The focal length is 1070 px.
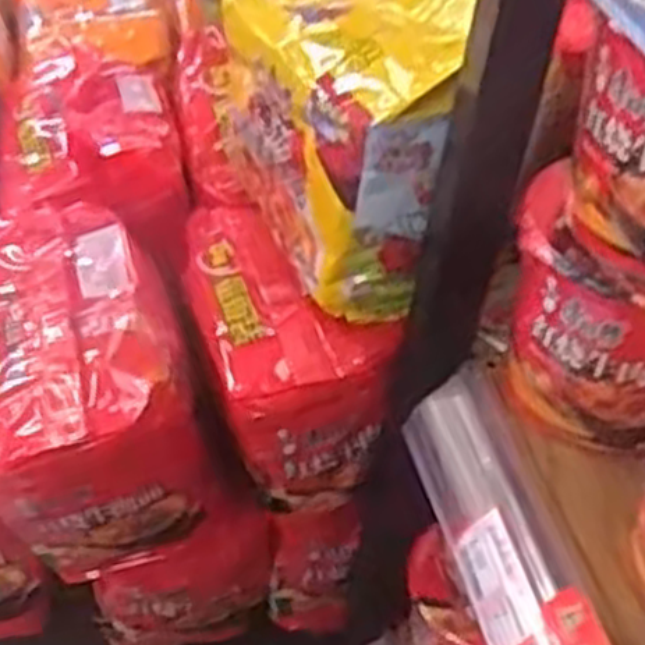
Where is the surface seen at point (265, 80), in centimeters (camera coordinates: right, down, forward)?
(-3.6, -14.0, 65.7)

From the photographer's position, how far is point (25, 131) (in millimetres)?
800

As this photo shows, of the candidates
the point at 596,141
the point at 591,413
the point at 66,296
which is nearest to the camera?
the point at 596,141

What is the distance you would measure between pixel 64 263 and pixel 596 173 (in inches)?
12.97

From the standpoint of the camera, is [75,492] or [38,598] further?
[38,598]

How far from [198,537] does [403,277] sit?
207 mm

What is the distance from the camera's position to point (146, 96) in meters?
0.855

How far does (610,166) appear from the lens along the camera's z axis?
505mm

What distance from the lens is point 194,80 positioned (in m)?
0.877

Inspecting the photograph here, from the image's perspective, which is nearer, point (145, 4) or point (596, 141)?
point (596, 141)

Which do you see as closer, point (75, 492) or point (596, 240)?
point (596, 240)

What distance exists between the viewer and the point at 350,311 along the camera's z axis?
2.156 feet

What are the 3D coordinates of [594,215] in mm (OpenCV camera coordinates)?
(122, -46, 530)

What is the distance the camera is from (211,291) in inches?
27.83

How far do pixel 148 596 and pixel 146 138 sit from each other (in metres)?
0.331

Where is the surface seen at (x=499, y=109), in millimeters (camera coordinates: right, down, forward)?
(80, -98, 546)

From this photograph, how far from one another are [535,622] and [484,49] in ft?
0.873

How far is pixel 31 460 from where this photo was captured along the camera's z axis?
23.08 inches

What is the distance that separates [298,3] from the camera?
691 mm

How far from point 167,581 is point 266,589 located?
0.316 ft

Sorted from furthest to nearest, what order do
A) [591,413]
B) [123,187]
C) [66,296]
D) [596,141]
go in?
[123,187]
[66,296]
[591,413]
[596,141]

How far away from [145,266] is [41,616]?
268 mm

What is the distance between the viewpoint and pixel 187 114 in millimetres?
867
